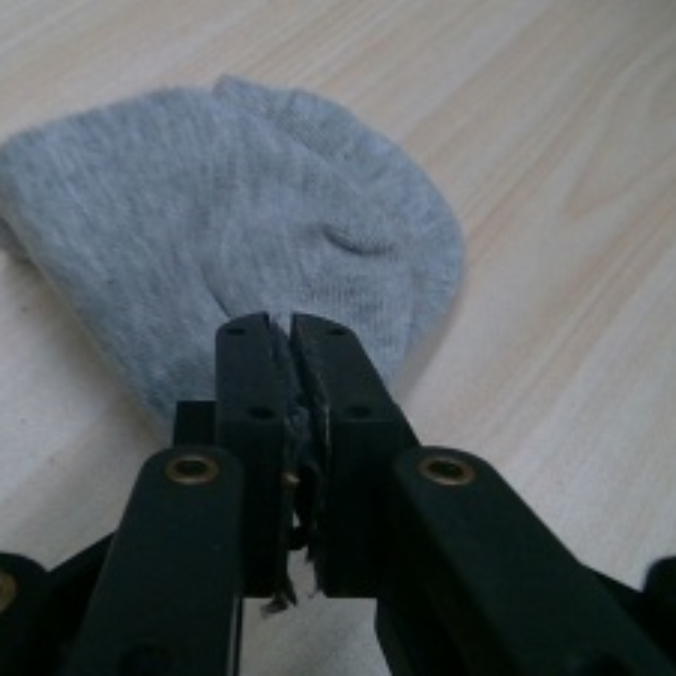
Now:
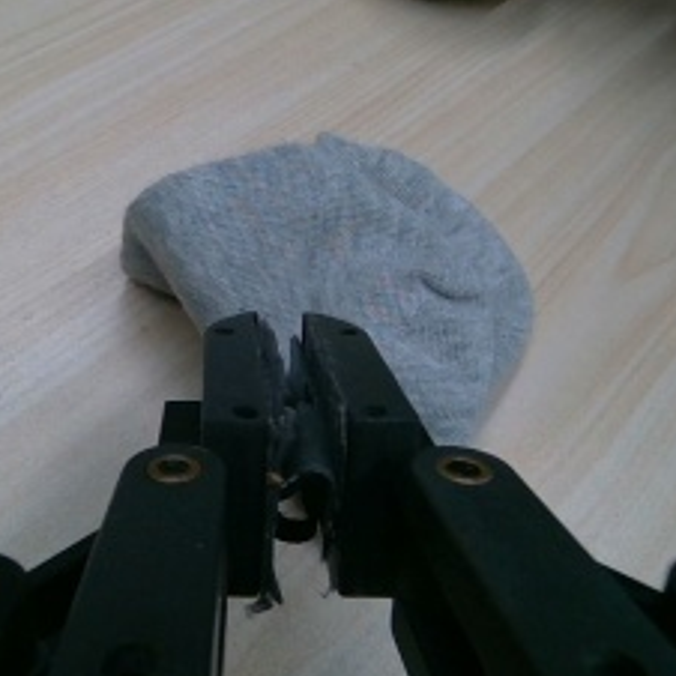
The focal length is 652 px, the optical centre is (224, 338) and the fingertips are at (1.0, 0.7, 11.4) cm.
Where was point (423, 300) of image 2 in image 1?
[327, 257]
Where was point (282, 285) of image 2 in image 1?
[163, 251]
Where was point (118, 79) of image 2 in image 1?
[1, 33]
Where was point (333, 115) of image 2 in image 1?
[245, 56]
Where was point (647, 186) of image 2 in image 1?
[599, 114]
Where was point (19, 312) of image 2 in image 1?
out of view
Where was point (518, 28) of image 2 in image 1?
out of view
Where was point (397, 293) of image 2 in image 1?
[297, 251]
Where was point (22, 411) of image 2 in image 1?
out of view
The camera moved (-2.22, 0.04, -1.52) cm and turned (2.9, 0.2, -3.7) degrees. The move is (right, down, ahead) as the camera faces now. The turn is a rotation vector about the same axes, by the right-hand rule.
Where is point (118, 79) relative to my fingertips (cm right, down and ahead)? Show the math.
Same point in image 1: (1, 33)
Lens distortion: small
With the camera's turn undone = (1, 33) rotated by (-2.9, -0.2, 3.7) degrees = (22, 59)
Disparity in x = 22 - 118 = -96 px
Pixels from centre = 22 - 224 = -202 px
Depth = (focal length * move right - pixels from centre * move ahead) / disparity = (652 * (-2.22) - (-202) * (-1.52)) / (-96) = (-1447.44 - 307.04) / (-96) = -1754.48 / (-96) = 18.3 cm
Right of the camera = (x - centre x) * depth / focal length = (118 - 224) * 18.3 / 652 = -3.0 cm
Down from the camera = (y - centre y) * depth / focal length = (79 - 338) * 18.3 / 652 = -7.3 cm
Offset = (right, down, depth) - fingertips = (-3.0, -7.3, 18.3) - (1.0, 0.7, 11.4) = (-4.0, -8.0, 6.9) cm
Would closing now pinch that exact spot? no
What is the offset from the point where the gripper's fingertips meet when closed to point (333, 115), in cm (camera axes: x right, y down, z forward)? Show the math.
Same point in image 1: (245, 56)
Lens distortion: small
With the camera's turn undone = (245, 56) rotated by (-2.9, -0.2, 3.7) degrees = (259, 96)
Disparity in x = 259 - 333 = -74 px
Pixels from centre = 259 - 224 = 35 px
Depth = (focal length * move right - pixels from centre * move ahead) / disparity = (652 * (-2.22) - 35 * (-1.52)) / (-74) = (-1447.44 - (-53.2)) / (-74) = -1394.24 / (-74) = 18.8 cm
Right of the camera = (x - centre x) * depth / focal length = (333 - 224) * 18.8 / 652 = 3.1 cm
Down from the camera = (y - centre y) * depth / focal length = (115 - 338) * 18.8 / 652 = -6.4 cm
Offset = (right, down, depth) - fingertips = (3.1, -6.4, 18.8) - (1.0, 0.7, 11.4) = (2.1, -7.1, 7.4) cm
Would closing now pinch that exact spot? no
